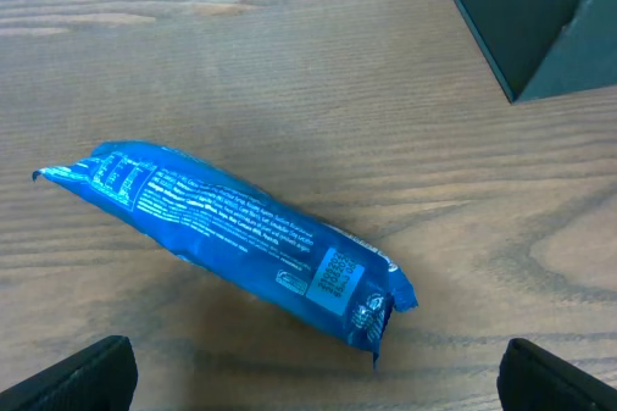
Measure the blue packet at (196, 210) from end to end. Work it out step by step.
Physical size ≈ 15.6 cm
Edges: (91, 155), (390, 312)
Size in pixels = √((390 - 91)² + (312 - 155)²) = 338 px
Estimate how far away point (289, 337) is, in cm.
19.2
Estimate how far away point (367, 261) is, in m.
0.16
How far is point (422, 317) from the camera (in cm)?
19.6
